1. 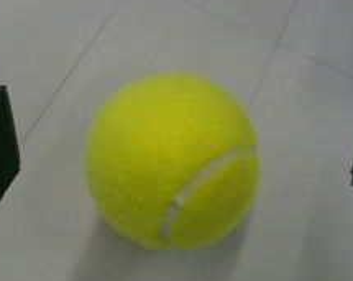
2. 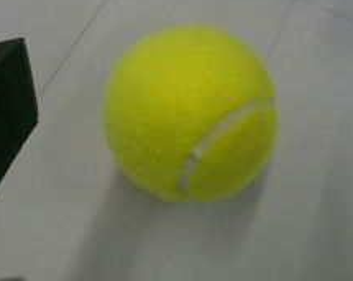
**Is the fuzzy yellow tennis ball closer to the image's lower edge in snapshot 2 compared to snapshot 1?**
no

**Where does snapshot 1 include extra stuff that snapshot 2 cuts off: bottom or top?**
top

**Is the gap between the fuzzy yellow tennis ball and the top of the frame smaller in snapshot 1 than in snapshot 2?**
no

